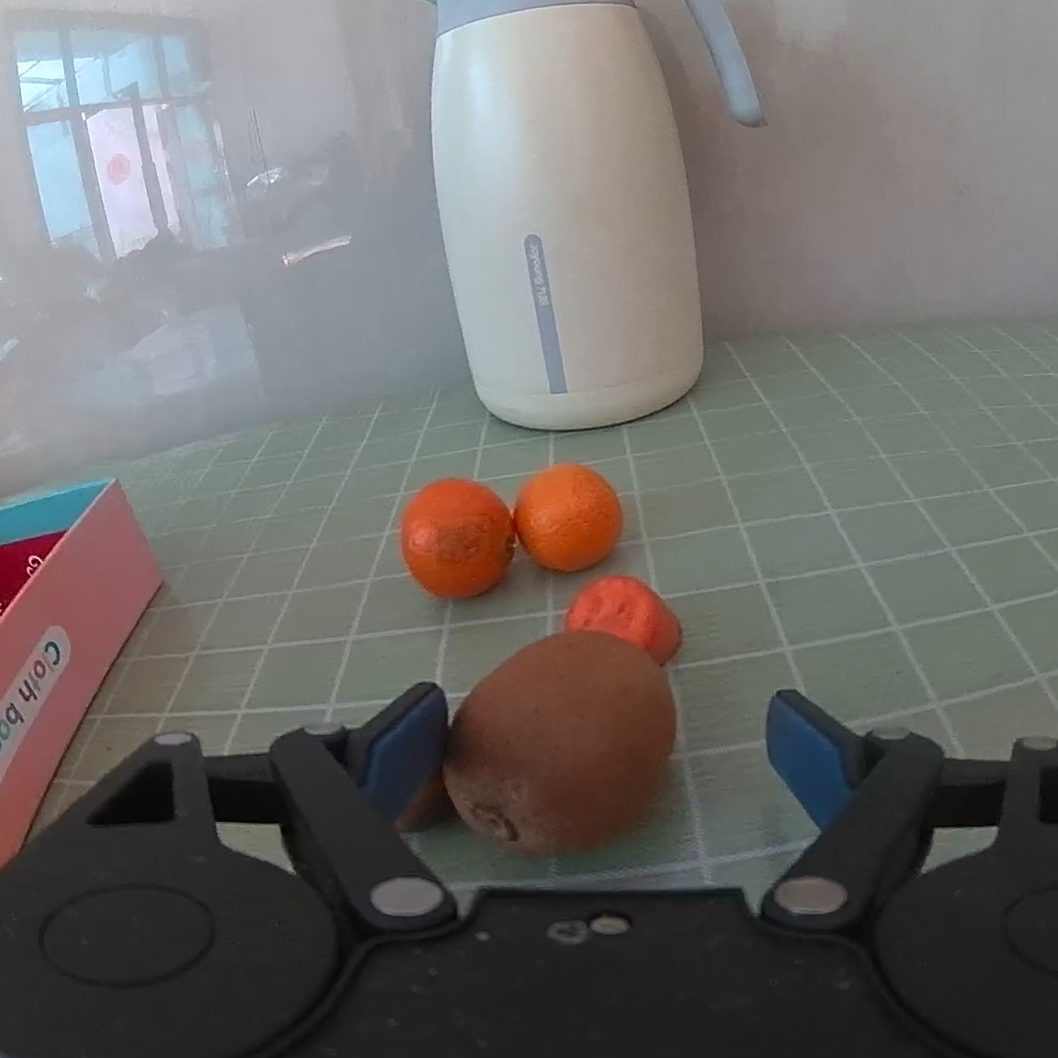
Scanning upward from the bottom edge of the image, which of the kiwi or the white jug do you hit last?
the white jug
Would `dist(the white jug) < dist(the kiwi)` evaluate to true, with dist measured from the camera?
no
